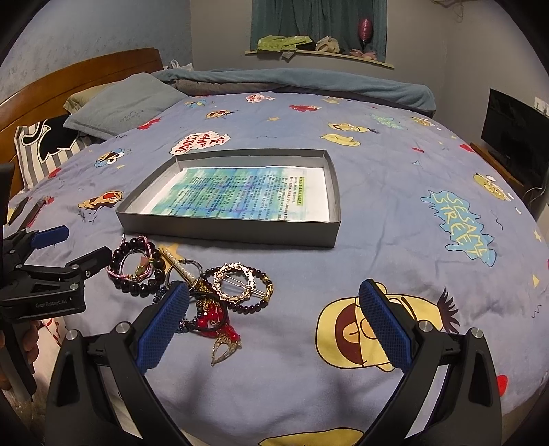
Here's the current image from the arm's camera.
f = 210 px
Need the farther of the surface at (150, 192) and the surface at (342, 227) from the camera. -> surface at (150, 192)
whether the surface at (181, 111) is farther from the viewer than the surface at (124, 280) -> yes
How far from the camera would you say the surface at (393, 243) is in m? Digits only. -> 0.212
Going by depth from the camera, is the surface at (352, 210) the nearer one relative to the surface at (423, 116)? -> yes
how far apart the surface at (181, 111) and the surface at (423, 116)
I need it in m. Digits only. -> 1.250
